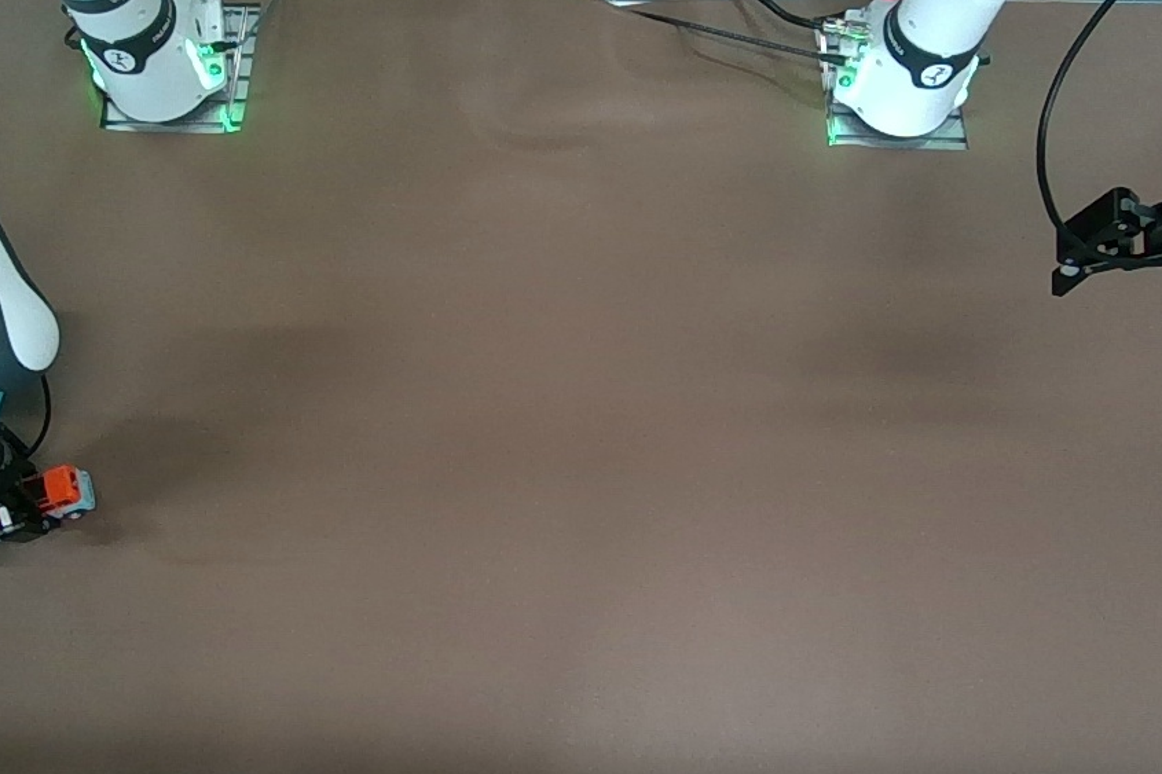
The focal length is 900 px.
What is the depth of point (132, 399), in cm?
112.4
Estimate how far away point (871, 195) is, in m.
1.211
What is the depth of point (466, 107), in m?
1.243
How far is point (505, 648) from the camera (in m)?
1.026
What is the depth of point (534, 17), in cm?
129.5
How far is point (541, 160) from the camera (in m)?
1.216
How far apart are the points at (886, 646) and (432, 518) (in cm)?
54.4
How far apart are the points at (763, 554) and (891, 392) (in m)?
0.272
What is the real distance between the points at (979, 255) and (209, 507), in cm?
104.1
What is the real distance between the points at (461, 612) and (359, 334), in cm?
38.0
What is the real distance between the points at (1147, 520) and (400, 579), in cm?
89.6
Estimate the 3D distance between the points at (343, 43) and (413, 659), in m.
0.880
